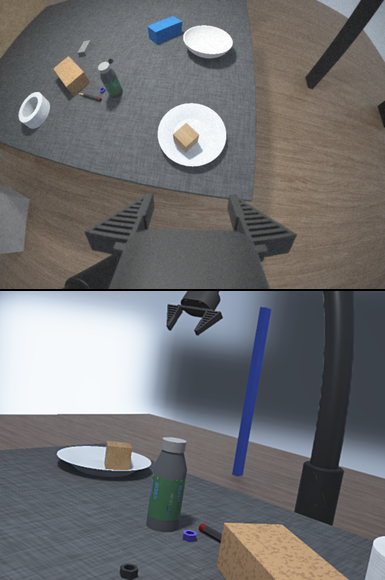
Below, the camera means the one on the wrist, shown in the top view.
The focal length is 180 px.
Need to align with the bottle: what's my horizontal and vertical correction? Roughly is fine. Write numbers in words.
Left twenty-one centimetres / up thirteen centimetres
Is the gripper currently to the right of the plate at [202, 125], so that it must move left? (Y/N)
N
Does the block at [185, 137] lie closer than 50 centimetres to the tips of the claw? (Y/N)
Y
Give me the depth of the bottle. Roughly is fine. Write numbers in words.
Forty-one centimetres
